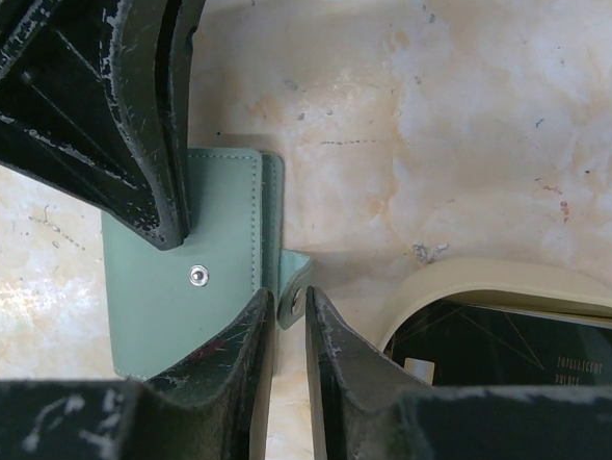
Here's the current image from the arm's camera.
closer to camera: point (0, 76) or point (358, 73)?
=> point (0, 76)
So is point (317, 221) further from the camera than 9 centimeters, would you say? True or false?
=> true
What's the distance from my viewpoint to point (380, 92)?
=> 17.5 centimeters
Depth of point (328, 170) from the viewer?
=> 18.5 centimeters
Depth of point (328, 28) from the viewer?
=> 17.3 centimeters
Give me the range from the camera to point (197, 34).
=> 18.3 centimeters
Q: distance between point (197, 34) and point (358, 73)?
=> 6.8 centimeters
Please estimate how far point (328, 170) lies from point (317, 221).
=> 2.2 centimeters
